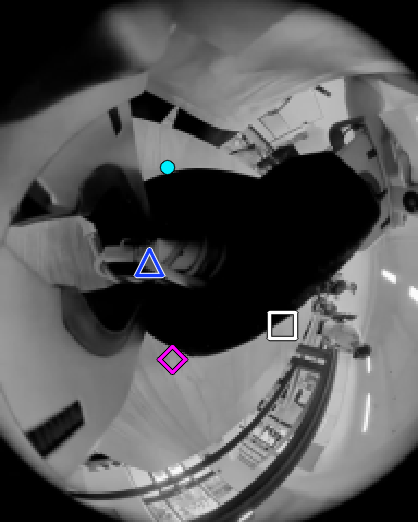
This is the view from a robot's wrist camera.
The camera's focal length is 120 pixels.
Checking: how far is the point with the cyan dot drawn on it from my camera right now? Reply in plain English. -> The camera sees the point with the cyan dot drawn on it at a depth of 14.9 cm.
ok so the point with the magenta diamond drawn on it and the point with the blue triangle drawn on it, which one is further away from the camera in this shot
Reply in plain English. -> Of the point with the magenta diamond drawn on it and the point with the blue triangle drawn on it, the one farther from the camera is the point with the magenta diamond drawn on it.
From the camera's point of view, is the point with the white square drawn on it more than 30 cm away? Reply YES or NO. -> YES
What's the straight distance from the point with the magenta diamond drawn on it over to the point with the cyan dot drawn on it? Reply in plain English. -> Between the point with the magenta diamond drawn on it and the point with the cyan dot drawn on it, the distance is 27.3 cm.
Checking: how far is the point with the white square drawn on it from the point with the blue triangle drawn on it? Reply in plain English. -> The distance from the point with the white square drawn on it to the point with the blue triangle drawn on it is 48.7 cm.
